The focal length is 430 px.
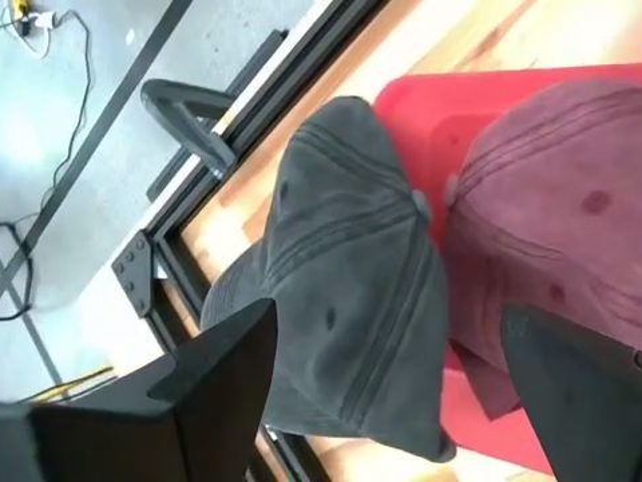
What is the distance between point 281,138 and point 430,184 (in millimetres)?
144

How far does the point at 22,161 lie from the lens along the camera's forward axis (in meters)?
2.22

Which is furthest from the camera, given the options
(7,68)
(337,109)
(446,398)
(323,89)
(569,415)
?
(7,68)

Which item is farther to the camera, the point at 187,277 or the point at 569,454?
the point at 187,277

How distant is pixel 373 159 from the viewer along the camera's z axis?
20.2 centimetres

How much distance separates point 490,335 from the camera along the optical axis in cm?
21.3

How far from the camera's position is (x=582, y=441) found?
7.2 cm

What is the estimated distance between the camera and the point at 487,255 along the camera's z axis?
20.2cm

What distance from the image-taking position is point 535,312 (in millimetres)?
92

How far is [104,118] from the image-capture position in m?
1.85

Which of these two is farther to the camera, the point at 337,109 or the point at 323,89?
the point at 323,89

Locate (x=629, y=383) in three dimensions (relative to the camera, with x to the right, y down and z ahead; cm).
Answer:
(4.6, 2.1, 6.1)

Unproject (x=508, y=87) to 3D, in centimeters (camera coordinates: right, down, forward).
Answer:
(8.6, -7.0, 19.3)

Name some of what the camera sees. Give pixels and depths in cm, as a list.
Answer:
- maroon cap [617, 255]: 15.8 cm

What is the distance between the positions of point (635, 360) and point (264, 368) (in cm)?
7.0

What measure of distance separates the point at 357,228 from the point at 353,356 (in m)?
0.06

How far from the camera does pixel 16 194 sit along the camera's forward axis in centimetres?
229.1

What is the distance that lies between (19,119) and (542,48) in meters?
2.54
